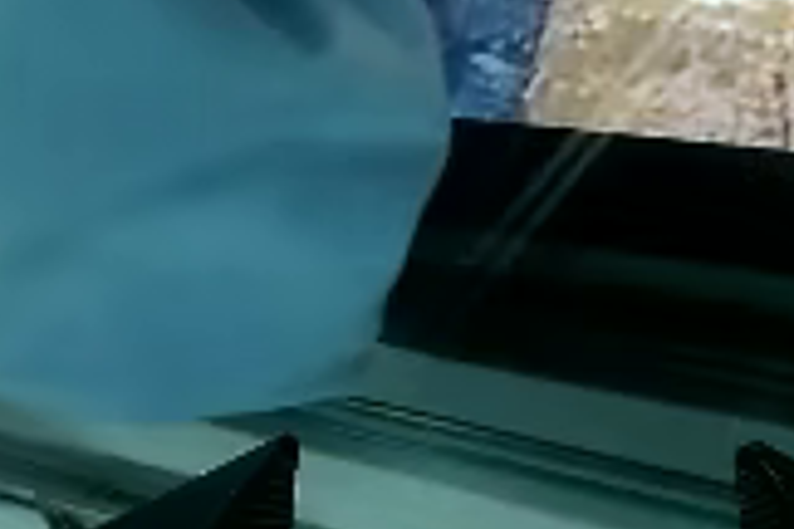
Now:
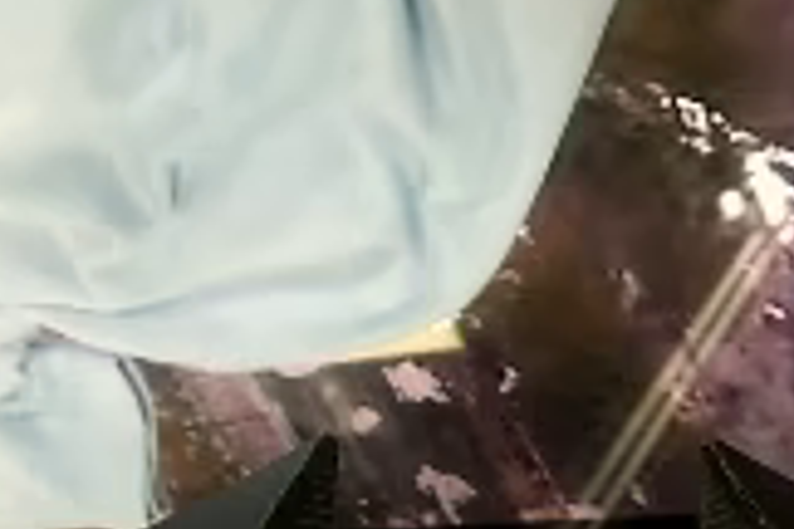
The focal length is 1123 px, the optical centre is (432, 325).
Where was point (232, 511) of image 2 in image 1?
on the gripper
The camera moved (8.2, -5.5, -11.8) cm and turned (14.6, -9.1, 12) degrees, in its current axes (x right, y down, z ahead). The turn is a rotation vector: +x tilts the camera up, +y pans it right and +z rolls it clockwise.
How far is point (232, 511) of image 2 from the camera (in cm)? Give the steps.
In image 1: it moves with the camera, so can't triangulate
Depth ≈ 13.5 cm
